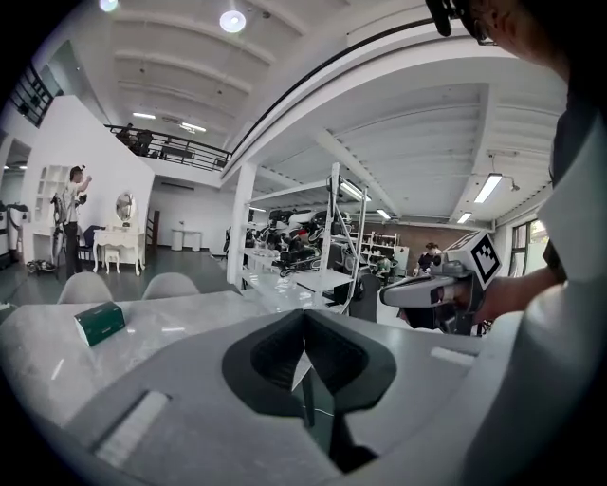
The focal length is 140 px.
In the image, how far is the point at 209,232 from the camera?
5.160 meters

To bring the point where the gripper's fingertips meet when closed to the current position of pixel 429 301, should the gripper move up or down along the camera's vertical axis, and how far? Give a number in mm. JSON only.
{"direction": "down", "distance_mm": 26}

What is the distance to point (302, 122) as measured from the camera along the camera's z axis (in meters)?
1.370

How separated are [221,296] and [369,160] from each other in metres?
2.935

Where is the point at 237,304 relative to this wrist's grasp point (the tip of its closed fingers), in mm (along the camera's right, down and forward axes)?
(-342, 278, 555)

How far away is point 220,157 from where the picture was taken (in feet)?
14.163

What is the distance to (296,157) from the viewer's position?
2.622 meters

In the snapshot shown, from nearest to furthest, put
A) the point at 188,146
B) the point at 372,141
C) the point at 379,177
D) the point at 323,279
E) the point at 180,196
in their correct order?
the point at 323,279
the point at 372,141
the point at 379,177
the point at 188,146
the point at 180,196

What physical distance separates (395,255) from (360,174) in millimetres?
3866

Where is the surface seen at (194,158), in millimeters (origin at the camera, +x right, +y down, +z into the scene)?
(-3620, -2764, 3758)

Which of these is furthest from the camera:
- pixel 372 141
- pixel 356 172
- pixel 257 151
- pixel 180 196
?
pixel 180 196

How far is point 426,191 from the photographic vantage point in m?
2.796

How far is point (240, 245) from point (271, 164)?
77.14 inches

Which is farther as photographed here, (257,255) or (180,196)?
(180,196)

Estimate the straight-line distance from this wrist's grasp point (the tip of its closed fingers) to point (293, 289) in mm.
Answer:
1978

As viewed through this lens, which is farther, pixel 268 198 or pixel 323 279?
pixel 268 198

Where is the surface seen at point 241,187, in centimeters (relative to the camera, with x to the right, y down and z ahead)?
(-116.1, -100.0, 251.4)

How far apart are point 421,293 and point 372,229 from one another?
235.59 inches

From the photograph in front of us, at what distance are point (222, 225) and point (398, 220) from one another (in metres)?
7.046

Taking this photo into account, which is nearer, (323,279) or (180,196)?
(323,279)

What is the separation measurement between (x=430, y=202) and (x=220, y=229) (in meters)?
7.501

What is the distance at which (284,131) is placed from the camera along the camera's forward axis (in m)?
1.539

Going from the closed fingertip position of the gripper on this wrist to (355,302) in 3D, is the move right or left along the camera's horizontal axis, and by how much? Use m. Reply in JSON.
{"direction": "right", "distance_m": 0.373}

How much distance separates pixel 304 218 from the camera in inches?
54.09

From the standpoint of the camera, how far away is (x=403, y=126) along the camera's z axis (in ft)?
4.303

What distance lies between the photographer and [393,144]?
1.715m

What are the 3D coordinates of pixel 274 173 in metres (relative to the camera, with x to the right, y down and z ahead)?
(-0.716, -1.716, 3.445)
